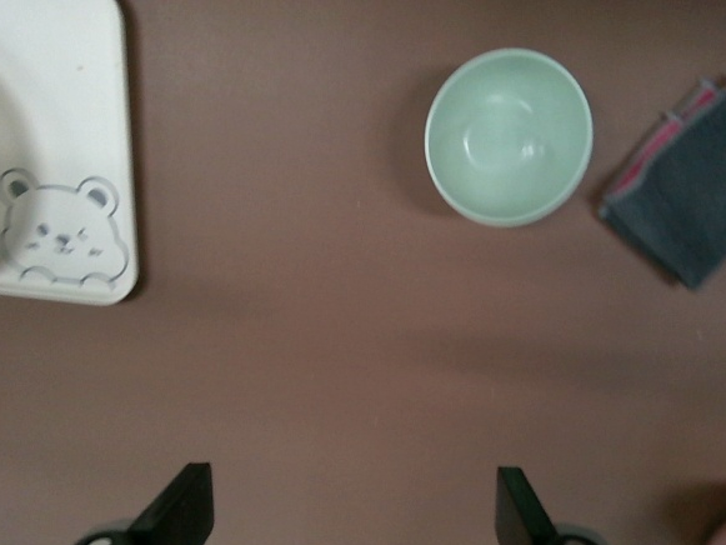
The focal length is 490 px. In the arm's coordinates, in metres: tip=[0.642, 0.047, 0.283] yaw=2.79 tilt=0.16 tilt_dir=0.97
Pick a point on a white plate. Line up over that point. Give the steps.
White plate: at (60, 225)
Where the gripper would land: (387, 284)
Error right in the picture ≈ -0.290 m
Error up in the picture ≈ 0.056 m
Picture right, in the arm's axes = (cos(yaw), sin(yaw)) = (cos(2.79), sin(2.79)) = (-0.939, 0.344)
Picture up, in the arm's axes = (-sin(yaw), cos(yaw)) = (-0.344, -0.939)
Move = error right × picture right + error up × picture up = -0.290 × (-0.939, 0.344) + 0.056 × (-0.344, -0.939) = (0.253, -0.152) m
Target = tip + move = (0.642, 0.047) + (0.253, -0.152) = (0.895, -0.105) m
Distance to move = √(0.253² + (-0.152)²) = 0.295 m
Lined up already (within 0.02 m)? 0.295 ≥ 0.02, so no
